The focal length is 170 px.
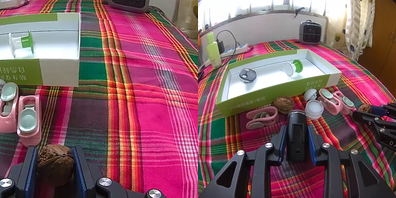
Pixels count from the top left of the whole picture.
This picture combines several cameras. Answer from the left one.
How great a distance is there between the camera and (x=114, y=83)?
0.188 metres

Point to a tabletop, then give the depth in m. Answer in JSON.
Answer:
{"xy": [149, 96], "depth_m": 0.182}

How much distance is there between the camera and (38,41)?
0.238 metres

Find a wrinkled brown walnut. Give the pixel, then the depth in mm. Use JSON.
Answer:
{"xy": [55, 162], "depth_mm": 94}

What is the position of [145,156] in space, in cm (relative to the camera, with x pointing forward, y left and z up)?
(13.2, -4.2, -4.6)

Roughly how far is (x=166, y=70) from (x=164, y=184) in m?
0.154

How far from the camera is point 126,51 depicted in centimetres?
24.2

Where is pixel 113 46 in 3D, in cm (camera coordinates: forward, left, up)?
(24.8, -2.6, 8.0)

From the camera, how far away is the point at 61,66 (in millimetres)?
155

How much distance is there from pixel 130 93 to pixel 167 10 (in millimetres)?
644

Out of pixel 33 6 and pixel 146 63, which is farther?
pixel 33 6

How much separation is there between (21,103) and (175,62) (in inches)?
9.14

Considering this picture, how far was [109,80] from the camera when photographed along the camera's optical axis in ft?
0.622

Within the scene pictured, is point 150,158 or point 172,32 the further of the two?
point 172,32

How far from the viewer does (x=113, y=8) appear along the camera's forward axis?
413 mm

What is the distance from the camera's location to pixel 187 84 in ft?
0.688

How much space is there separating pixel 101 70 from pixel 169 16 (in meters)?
0.637

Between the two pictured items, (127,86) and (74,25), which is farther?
(74,25)

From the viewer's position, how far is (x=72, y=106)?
15.9 centimetres
